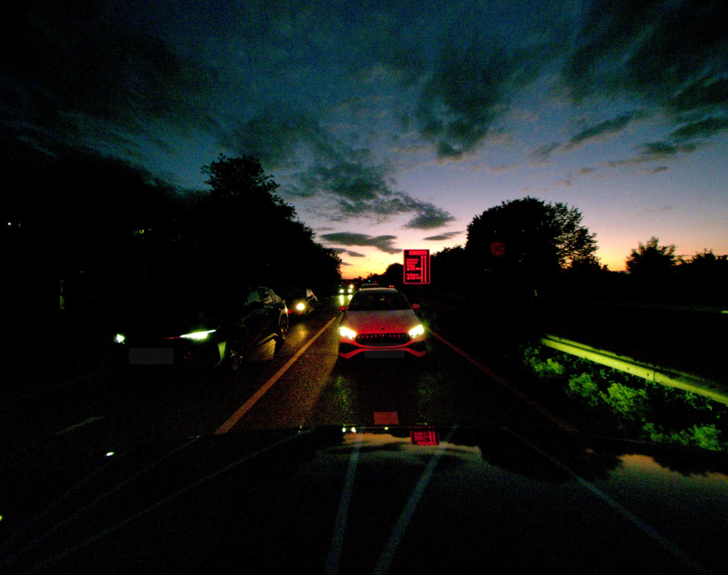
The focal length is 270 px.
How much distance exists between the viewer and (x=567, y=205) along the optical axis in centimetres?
2977

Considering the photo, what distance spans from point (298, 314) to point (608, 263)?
76.8 meters

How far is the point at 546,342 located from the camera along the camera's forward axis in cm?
449

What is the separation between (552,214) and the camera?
28829 millimetres

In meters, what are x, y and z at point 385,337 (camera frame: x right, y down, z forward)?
(0.39, 0.91, 5.00)

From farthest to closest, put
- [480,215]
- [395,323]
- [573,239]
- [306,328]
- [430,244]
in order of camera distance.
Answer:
1. [480,215]
2. [573,239]
3. [430,244]
4. [306,328]
5. [395,323]

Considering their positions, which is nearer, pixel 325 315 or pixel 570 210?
pixel 325 315

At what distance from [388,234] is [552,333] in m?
21.8

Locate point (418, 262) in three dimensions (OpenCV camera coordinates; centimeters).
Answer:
(512, -242, 2623)

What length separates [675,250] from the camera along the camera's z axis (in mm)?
27520

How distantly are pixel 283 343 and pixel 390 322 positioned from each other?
11.8 feet

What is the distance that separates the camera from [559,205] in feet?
96.9

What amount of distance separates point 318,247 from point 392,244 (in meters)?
39.1

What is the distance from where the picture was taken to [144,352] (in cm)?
405

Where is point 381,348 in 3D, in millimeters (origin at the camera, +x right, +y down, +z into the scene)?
(300, 1071, 4819)

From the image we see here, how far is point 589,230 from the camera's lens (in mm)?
29873

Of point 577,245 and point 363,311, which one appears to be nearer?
point 363,311

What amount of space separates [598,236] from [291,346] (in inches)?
1326

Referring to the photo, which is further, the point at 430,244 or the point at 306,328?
the point at 430,244

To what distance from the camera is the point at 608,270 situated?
196 ft

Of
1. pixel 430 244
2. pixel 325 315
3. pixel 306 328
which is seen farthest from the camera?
pixel 430 244

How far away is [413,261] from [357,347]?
22062 mm

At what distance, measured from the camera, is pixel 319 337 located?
8.87 meters
